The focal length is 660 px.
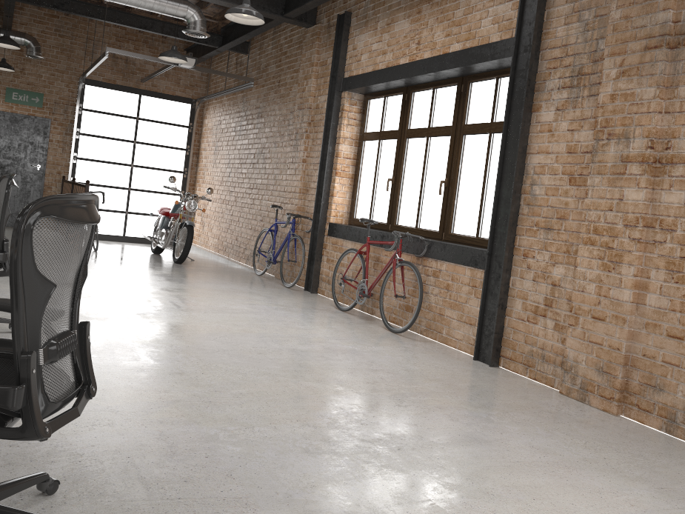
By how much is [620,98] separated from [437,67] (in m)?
2.33

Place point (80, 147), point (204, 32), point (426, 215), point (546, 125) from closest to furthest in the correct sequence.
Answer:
point (546, 125), point (426, 215), point (204, 32), point (80, 147)

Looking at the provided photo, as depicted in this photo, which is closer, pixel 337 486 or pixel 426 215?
pixel 337 486

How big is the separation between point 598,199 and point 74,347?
3658 mm

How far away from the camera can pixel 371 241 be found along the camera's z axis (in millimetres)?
6886

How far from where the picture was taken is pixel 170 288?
733cm

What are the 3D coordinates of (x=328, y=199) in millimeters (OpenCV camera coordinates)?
(-177, -724, 8239)

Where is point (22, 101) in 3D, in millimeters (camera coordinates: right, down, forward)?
(-5915, -2884, 12082)

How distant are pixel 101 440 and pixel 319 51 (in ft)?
22.8

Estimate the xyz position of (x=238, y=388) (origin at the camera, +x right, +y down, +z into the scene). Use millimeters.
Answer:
(-614, 771, 3913)

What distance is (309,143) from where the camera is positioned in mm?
8893

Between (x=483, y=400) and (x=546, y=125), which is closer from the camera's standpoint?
(x=483, y=400)

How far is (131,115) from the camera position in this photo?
1303cm

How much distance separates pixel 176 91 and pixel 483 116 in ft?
29.2

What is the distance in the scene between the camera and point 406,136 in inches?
286

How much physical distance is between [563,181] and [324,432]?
108 inches

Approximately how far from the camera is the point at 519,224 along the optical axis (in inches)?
207

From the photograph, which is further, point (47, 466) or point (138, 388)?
point (138, 388)

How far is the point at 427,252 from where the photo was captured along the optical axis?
6.30 meters

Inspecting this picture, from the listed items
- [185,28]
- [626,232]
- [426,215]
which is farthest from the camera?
[185,28]

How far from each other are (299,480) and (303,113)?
691 centimetres

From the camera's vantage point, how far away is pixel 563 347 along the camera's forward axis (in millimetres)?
4778

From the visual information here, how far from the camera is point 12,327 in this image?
68.7 inches
